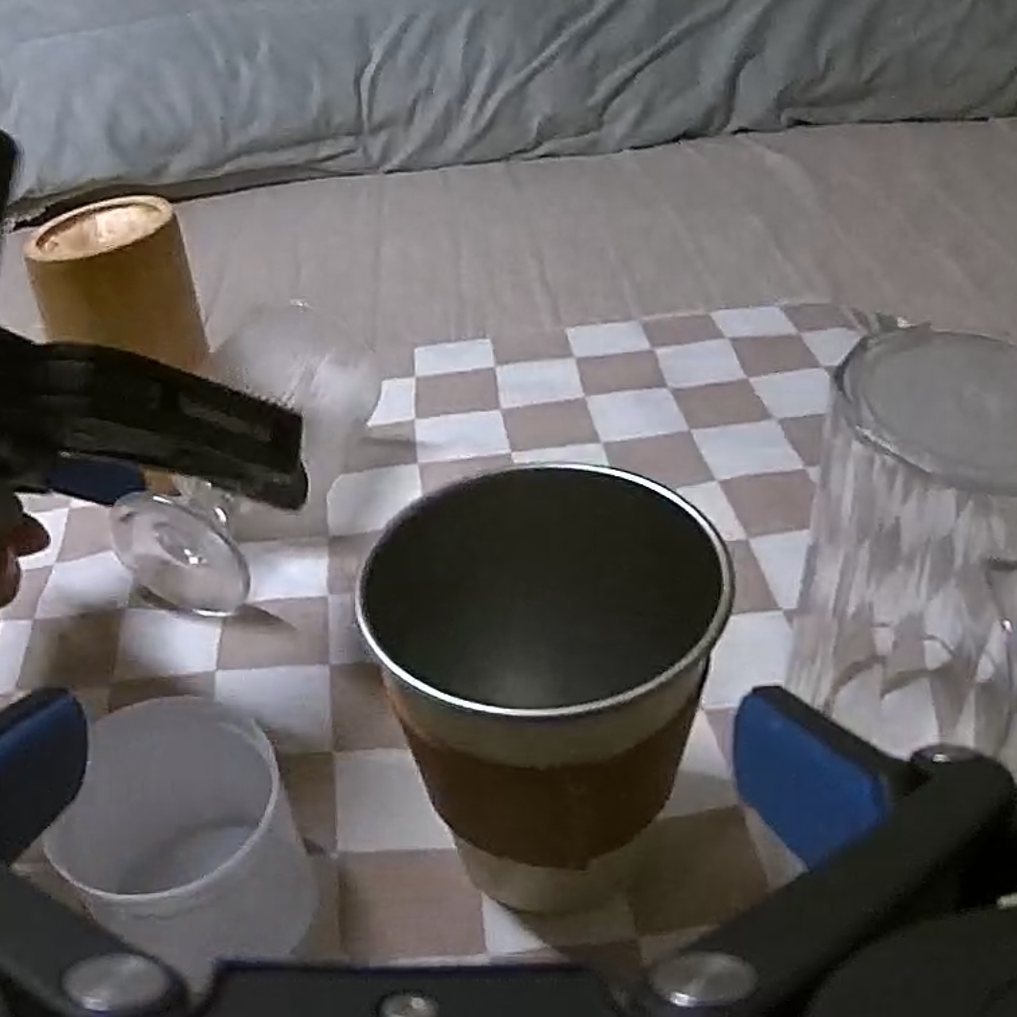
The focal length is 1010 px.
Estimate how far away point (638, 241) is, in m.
0.816
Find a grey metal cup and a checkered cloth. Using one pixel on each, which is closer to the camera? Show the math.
Grey metal cup: at (542, 615), depth ≈ 25.6 cm
Checkered cloth: at (700, 402), depth ≈ 45.4 cm
Comparison: 25.6 < 45.4
Answer: grey metal cup
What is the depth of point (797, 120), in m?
1.025
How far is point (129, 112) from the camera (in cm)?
97.8
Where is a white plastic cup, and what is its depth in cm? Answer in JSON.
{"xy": [183, 852], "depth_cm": 26.9}
